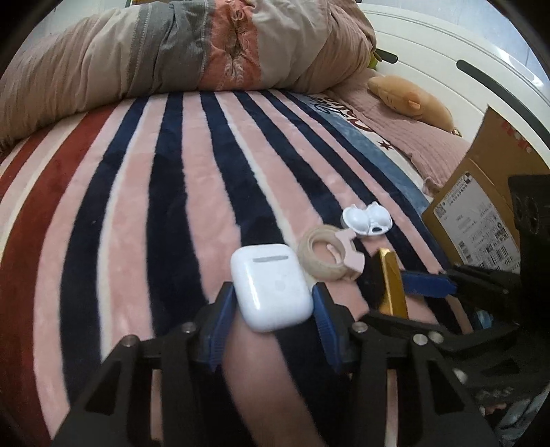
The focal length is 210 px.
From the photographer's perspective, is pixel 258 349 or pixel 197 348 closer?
pixel 197 348

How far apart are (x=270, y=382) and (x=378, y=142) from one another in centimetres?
42.5

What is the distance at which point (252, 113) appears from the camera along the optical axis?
0.308m

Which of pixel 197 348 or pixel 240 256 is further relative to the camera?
pixel 240 256

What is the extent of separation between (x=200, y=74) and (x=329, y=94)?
0.384 m

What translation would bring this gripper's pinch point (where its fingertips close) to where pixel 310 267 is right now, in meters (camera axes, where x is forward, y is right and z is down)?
(0.007, 0.024, -0.012)

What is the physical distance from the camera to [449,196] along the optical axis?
17.9cm

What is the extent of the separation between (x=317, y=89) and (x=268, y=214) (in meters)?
0.513

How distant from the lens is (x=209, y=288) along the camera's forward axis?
116 millimetres

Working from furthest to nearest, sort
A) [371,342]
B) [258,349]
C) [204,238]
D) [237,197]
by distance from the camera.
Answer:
[237,197]
[204,238]
[258,349]
[371,342]

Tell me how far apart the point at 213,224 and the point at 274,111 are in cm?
28.6

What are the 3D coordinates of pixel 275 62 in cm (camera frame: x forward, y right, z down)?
(33.6, 0.4, -35.9)

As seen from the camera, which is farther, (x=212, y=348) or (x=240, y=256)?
(x=240, y=256)

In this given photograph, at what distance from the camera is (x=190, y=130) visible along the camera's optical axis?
0.233 meters

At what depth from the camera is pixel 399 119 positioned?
1.186 feet

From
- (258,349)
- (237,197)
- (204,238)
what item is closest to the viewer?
(258,349)

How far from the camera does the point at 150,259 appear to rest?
11.7 centimetres

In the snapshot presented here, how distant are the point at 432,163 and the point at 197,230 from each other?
0.384 meters

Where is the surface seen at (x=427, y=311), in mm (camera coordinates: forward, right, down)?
(138, 134, 68)

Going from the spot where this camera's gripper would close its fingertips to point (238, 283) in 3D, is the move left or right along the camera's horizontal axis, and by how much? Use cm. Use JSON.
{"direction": "left", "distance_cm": 1.9}

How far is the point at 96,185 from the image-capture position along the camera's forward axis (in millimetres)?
141

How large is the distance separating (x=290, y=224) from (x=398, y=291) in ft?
0.316

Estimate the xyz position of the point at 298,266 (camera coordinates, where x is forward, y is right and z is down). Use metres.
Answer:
(0.121, 0.014, 0.020)

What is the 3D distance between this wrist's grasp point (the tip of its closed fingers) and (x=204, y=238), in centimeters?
5.7

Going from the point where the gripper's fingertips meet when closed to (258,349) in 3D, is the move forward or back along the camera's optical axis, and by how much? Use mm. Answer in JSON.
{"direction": "back", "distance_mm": 30}

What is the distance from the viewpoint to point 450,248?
0.617 ft

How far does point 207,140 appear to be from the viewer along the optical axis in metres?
0.222
